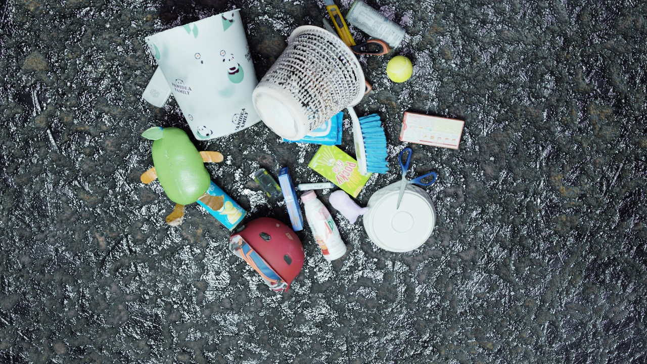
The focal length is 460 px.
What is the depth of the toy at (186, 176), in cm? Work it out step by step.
Edges: (176, 127), (176, 225)
True size across the view ≈ 24.3 cm
Size in pixels = 225 − 127 = 98 px
Depth = focal length × true size ÷ size in pixels = 460 × 24.3 ÷ 98 = 114.1 cm
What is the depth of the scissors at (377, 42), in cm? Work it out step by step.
Edges: (324, 18), (369, 92)
True size across the view ≈ 21.8 cm
Size in pixels = √((369 − 324)² + (92 − 18)²) = 87 px
Depth = focal length × true size ÷ size in pixels = 460 × 21.8 ÷ 87 = 115.3 cm
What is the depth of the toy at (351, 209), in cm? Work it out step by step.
Edges: (333, 191), (359, 215)
True size across the view ≈ 9.7 cm
Size in pixels = √((359 − 333)² + (215 − 191)²) = 35 px
Depth = focal length × true size ÷ size in pixels = 460 × 9.7 ÷ 35 = 127.5 cm
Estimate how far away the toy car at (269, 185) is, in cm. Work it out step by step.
Edges: (257, 170), (278, 197)
True size across the view ≈ 9.4 cm
Size in pixels = √((278 − 257)² + (197 − 170)²) = 34 px
Depth = focal length × true size ÷ size in pixels = 460 × 9.4 ÷ 34 = 127.2 cm
